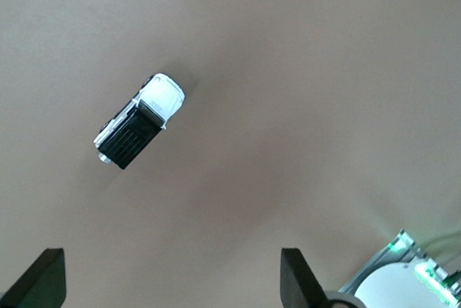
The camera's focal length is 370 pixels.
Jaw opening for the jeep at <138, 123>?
5.5 centimetres

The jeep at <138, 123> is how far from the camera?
44.4 centimetres

